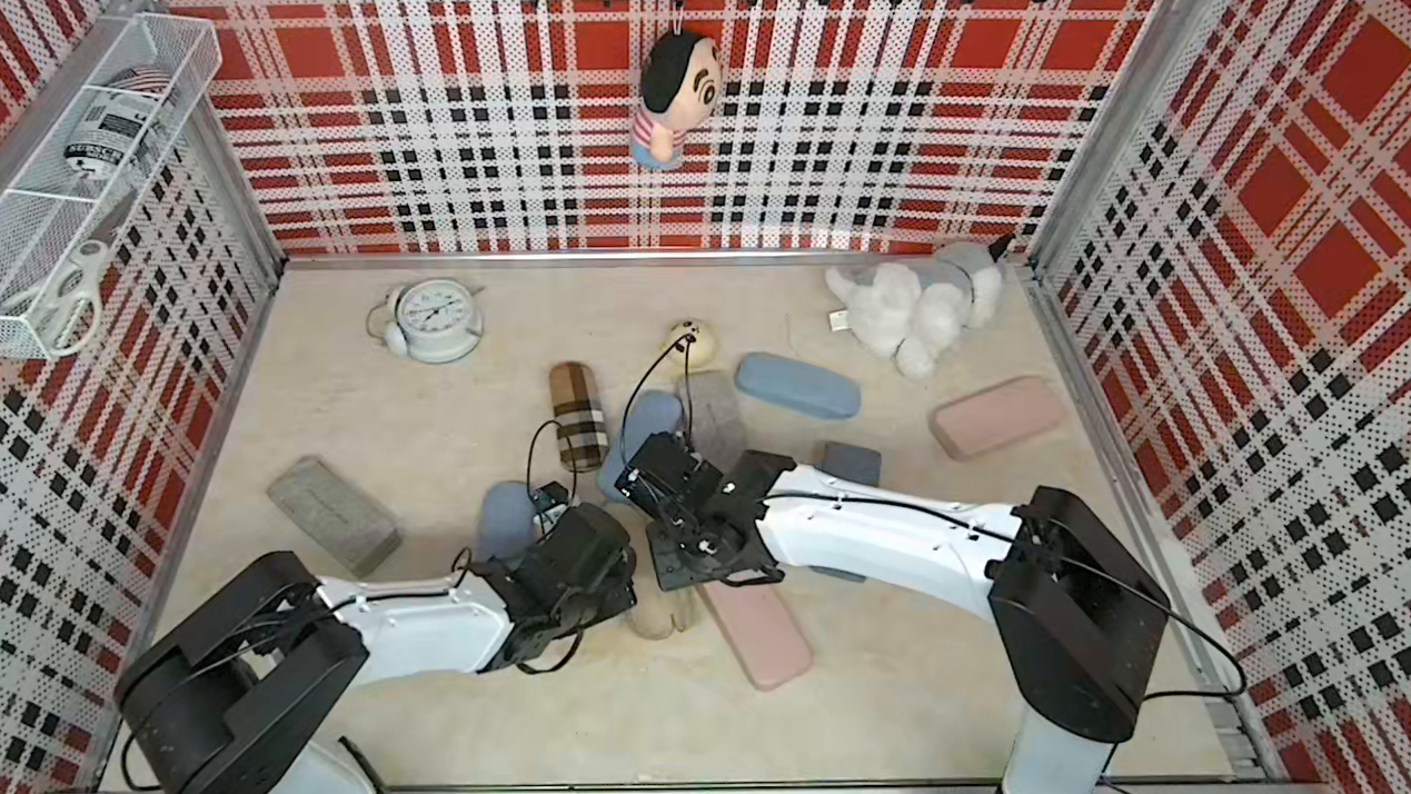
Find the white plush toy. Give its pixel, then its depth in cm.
(907, 319), 106.7 cm
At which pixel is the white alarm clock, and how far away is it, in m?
(437, 321), 1.107 m
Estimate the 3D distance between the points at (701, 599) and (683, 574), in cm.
13.4
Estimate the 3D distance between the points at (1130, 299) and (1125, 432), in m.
0.18
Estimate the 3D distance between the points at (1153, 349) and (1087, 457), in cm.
16.3
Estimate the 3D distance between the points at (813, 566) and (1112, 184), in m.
0.83
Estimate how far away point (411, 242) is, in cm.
127.7
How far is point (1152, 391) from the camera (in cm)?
103.2
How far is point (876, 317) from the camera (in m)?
1.07
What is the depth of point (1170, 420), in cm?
100.2
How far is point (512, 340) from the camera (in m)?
1.14
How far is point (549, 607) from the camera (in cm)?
69.5
